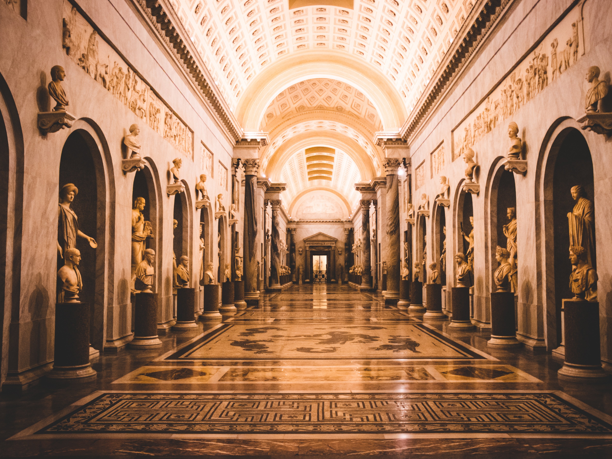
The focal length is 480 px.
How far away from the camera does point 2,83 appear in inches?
233

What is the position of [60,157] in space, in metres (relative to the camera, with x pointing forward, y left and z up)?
(7.64, 3.81, 1.12)

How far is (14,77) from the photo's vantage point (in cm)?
612

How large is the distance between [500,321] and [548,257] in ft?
4.96

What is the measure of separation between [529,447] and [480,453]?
47 cm

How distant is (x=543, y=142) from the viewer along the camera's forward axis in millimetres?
8492

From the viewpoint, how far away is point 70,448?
411 cm

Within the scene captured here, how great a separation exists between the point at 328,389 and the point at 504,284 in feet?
17.5

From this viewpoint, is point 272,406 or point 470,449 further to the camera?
point 272,406

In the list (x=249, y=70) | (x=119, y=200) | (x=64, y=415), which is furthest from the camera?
(x=249, y=70)

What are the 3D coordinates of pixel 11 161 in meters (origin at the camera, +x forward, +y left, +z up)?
(6.11, 3.64, 0.84)

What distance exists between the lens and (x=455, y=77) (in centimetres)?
1404

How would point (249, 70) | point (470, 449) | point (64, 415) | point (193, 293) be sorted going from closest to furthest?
1. point (470, 449)
2. point (64, 415)
3. point (193, 293)
4. point (249, 70)

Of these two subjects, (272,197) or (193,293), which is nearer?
(193,293)

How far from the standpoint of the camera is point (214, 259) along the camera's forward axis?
1804 centimetres

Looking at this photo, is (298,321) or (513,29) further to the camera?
(298,321)

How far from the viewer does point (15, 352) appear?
6.12m

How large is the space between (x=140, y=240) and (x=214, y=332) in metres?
2.88

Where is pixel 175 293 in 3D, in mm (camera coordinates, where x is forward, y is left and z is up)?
(13256, 3527, -1738)

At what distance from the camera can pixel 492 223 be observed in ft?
37.6

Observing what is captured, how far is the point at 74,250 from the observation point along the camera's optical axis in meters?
6.86

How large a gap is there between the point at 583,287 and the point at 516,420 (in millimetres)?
2670

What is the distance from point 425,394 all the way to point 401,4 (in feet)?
45.8
